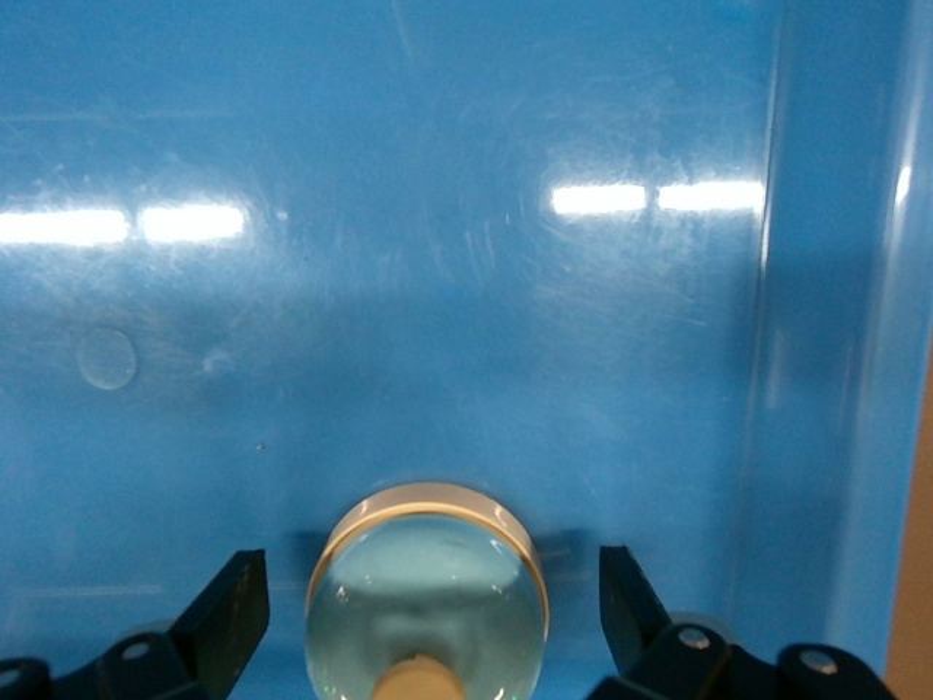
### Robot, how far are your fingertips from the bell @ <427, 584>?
0.035 meters.

